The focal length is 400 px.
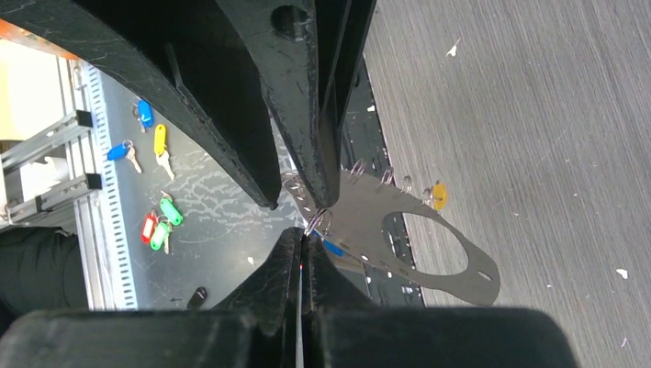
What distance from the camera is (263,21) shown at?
0.08m

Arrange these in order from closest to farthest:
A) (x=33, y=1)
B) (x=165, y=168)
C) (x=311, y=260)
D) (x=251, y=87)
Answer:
(x=33, y=1), (x=311, y=260), (x=251, y=87), (x=165, y=168)

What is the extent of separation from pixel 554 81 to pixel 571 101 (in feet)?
0.09

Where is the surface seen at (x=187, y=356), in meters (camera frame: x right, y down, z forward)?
(-0.011, 0.014, 0.031)

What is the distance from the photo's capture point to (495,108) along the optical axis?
42.9 centimetres

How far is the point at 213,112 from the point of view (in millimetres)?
115

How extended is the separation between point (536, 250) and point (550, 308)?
59 mm

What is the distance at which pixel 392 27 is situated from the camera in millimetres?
476

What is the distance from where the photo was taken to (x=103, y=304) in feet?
2.21

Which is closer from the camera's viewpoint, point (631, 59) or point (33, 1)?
point (33, 1)

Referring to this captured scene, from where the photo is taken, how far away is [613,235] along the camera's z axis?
1.262 feet

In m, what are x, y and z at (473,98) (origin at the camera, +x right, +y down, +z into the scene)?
(0.160, -0.093, 0.439)

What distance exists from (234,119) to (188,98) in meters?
0.02

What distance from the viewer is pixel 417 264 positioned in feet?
1.51

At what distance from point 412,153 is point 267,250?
0.756 feet

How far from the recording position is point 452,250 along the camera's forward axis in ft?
1.46

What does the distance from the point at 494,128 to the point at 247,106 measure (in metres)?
0.36

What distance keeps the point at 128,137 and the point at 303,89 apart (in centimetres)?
64.6

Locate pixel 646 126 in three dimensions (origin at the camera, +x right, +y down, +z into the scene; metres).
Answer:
(0.297, -0.053, 0.377)

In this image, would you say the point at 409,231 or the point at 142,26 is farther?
the point at 409,231

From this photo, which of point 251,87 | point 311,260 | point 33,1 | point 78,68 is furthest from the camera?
point 78,68

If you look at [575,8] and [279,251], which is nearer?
[279,251]

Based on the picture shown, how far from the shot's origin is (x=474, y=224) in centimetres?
43.6
